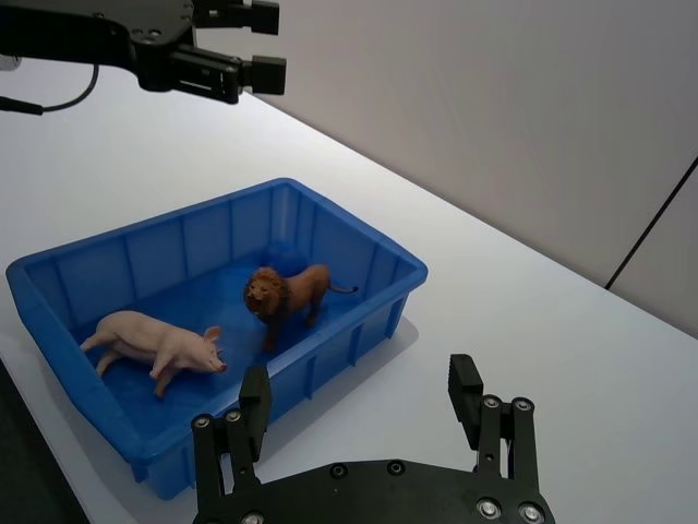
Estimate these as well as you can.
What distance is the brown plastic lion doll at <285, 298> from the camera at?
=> 318 mm.
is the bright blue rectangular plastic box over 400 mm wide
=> No.
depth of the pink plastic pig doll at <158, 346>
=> 290 mm.
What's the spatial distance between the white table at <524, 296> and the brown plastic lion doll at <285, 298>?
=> 269 mm.
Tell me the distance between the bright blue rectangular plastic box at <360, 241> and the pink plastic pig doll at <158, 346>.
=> 181 mm.
